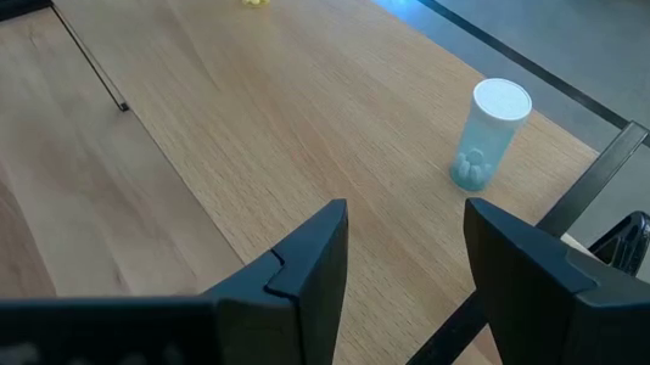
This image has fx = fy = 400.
Set the gripper width for the pale bluish bottle at (502, 102): how wide is it? Round it.
=> 2 cm.
how far away is the pale bluish bottle at (502, 102) from the camera in this shot
Round it.
=> 17 cm.
